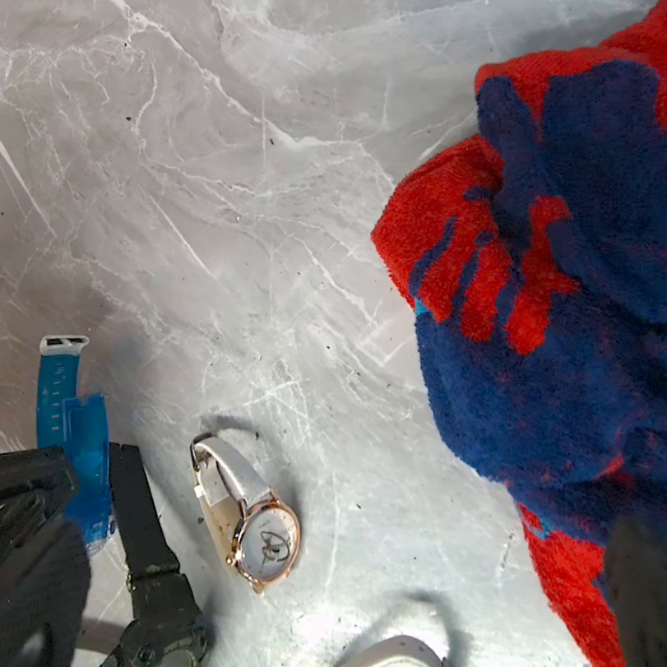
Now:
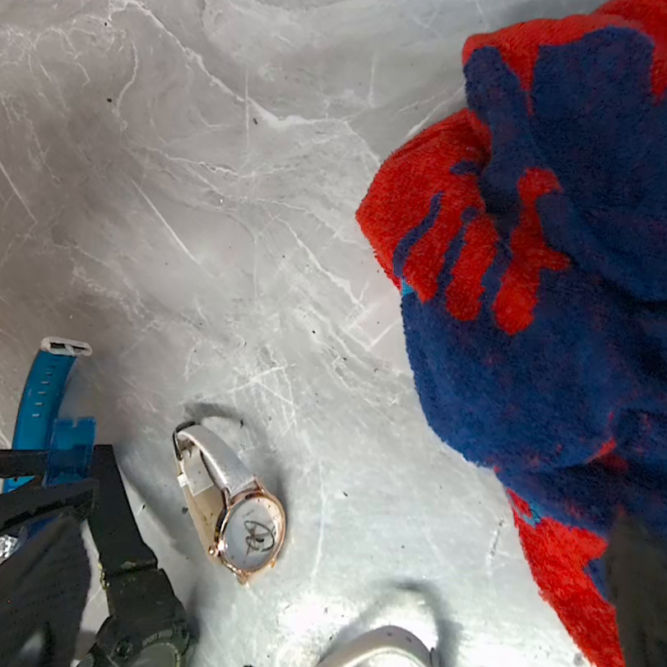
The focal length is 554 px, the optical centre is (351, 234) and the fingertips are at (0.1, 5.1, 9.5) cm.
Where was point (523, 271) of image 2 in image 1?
[535, 294]
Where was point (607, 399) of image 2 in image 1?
[615, 418]
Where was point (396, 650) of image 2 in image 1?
[408, 659]
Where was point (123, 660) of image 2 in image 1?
[145, 665]
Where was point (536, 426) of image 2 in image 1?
[547, 443]
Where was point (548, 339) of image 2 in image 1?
[559, 359]
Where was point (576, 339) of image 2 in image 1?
[585, 359]
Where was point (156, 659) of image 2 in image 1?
[175, 664]
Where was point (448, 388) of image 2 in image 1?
[462, 405]
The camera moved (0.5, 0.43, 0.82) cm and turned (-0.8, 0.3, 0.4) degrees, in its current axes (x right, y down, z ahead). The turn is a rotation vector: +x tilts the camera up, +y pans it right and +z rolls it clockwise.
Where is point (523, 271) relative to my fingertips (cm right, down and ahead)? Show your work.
In image 1: (535, 294)
Lens distortion: small, but non-square pixels can throw off triangulation
Depth ≈ 16.3 cm
Right of the camera = (x − centre x) × depth / focal length = (523 − 351) × 16.3 / 554 = 5.1 cm
Down from the camera = (y − centre y) × depth / focal length = (271 − 234) × 16.3 / 554 = 1.1 cm
From the fingertips = (right, down, depth) − fingertips = (5.1, 1.1, 16.3) − (0.1, 5.1, 9.5) = (5.0, -4.0, 6.8) cm
Between the fingers? no
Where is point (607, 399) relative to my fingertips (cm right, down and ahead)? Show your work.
In image 1: (615, 418)
Lens distortion: small
Without the rotation = (615, 418) rotated by (0.8, -0.3, -0.4) degrees = (612, 407)
Shift in y = 407 − 399 = 8 px, too small to triangulate
Depth ≈ 15.6 cm
Right of the camera ≈ 7.2 cm
Down from the camera ≈ 4.3 cm
From the fingertips = (right, down, depth) − fingertips = (7.2, 4.3, 15.6) − (0.1, 5.1, 9.5) = (7.1, -0.8, 6.1) cm
Between the fingers? no
